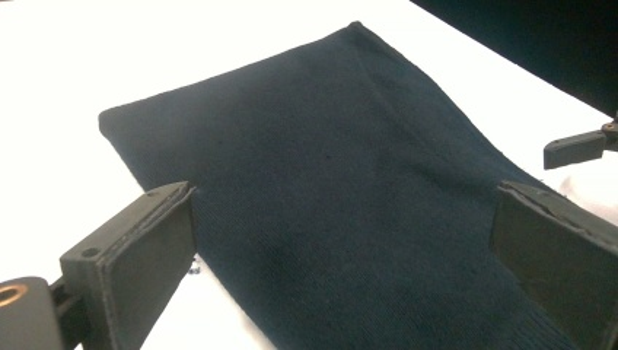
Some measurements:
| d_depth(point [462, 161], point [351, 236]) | 0.051 metres |
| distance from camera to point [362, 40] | 0.325 metres |
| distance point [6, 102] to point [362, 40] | 0.298 metres |
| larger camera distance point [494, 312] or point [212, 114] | point [212, 114] |
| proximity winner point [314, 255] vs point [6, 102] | point [314, 255] |
